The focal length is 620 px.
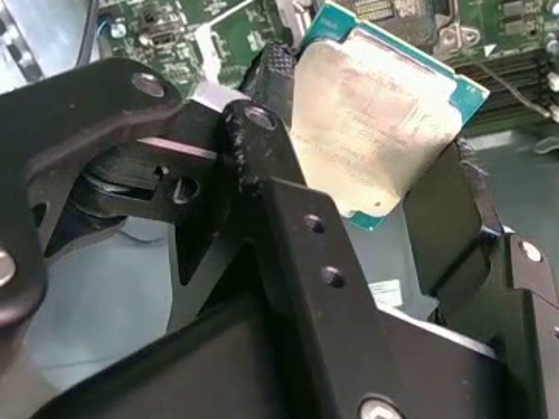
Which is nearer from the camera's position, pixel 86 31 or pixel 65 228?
pixel 65 228

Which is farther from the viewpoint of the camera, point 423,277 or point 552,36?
point 552,36

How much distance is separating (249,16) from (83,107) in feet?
0.796

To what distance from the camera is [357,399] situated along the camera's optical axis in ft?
0.211

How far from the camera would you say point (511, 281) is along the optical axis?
0.106 m

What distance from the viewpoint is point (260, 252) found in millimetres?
85

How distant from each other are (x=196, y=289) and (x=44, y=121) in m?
0.035

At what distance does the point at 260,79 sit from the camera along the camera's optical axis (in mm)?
132

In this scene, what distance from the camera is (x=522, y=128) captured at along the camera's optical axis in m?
0.344

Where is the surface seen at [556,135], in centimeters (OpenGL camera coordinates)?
(15.6, 4.1, -33.4)

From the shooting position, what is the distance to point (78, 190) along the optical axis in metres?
0.102

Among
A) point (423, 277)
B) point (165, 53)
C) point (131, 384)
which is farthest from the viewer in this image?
point (165, 53)

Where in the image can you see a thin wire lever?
(247, 2)

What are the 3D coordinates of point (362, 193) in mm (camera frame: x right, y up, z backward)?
(22, 4, -159)

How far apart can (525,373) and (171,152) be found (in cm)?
6.4

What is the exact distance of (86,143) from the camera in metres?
0.087

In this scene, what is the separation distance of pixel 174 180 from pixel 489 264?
0.061m

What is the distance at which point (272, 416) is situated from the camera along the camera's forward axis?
0.067 metres
